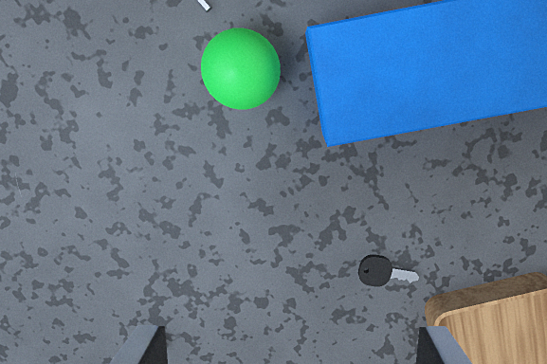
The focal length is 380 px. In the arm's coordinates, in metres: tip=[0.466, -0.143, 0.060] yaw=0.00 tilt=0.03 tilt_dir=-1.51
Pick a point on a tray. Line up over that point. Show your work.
Tray: at (513, 336)
Going straight down, the gripper lands at: (294, 218)
Error right in the image ≈ 0.151 m
Error up in the image ≈ -0.085 m
Image right, in the arm's axes = (cos(yaw), sin(yaw)) = (cos(0.00), sin(0.00)) = (1.000, 0.000)
Image up, in the arm's axes = (-sin(yaw), cos(yaw)) = (0.000, 1.000)
Move = error right × image right + error up × image up = 0.151 × (1.000, 0.000) + (-0.085) × (0.000, 1.000) = (0.151, -0.085) m
New position = tip + move = (0.466, -0.143) + (0.151, -0.085) = (0.617, -0.228) m
Distance to move = √(0.151² + (-0.085)²) = 0.173 m
Lined up before the move (within 0.02 m)? 0.173 ≥ 0.02, so no
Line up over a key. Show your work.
Key: at (382, 271)
Going straight down, the gripper lands at: (294, 218)
Error right in the image ≈ 0.058 m
Error up in the image ≈ -0.035 m
Image right, in the arm's axes = (cos(yaw), sin(yaw)) = (cos(0.00), sin(0.00)) = (1.000, 0.000)
Image up, in the arm's axes = (-sin(yaw), cos(yaw)) = (0.000, 1.000)
Move = error right × image right + error up × image up = 0.058 × (1.000, 0.000) + (-0.035) × (0.000, 1.000) = (0.058, -0.035) m
New position = tip + move = (0.466, -0.143) + (0.058, -0.035) = (0.524, -0.178) m
Distance to move = √(0.058² + (-0.035)²) = 0.068 m
Lined up before the move (within 0.02 m)? 0.068 ≥ 0.02, so no
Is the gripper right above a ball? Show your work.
Ball: at (240, 68)
Going straight down, the gripper lands at: (294, 218)
Error right in the image ≈ -0.025 m
Error up in the image ≈ 0.090 m
Image right, in the arm's axes = (cos(yaw), sin(yaw)) = (cos(0.00), sin(0.00)) = (1.000, 0.000)
Image up, in the arm's axes = (-sin(yaw), cos(yaw)) = (0.000, 1.000)
Move = error right × image right + error up × image up = -0.025 × (1.000, 0.000) + 0.090 × (0.000, 1.000) = (-0.025, 0.090) m
New position = tip + move = (0.466, -0.143) + (-0.025, 0.090) = (0.441, -0.053) m
Distance to move = √((-0.025)² + 0.090²) = 0.093 m
Lined up (within 0.02 m)? 0.093 ≥ 0.02, so no
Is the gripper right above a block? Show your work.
Block: at (461, 59)
Going straight down, the gripper lands at: (294, 218)
Error right in the image ≈ 0.077 m
Error up in the image ≈ 0.095 m
Image right, in the arm's axes = (cos(yaw), sin(yaw)) = (cos(0.00), sin(0.00)) = (1.000, 0.000)
Image up, in the arm's axes = (-sin(yaw), cos(yaw)) = (0.000, 1.000)
Move = error right × image right + error up × image up = 0.077 × (1.000, 0.000) + 0.095 × (0.000, 1.000) = (0.077, 0.095) m
New position = tip + move = (0.466, -0.143) + (0.077, 0.095) = (0.543, -0.048) m
Distance to move = √(0.077² + 0.095²) = 0.122 m
Lined up (within 0.02 m)? 0.122 ≥ 0.02, so no
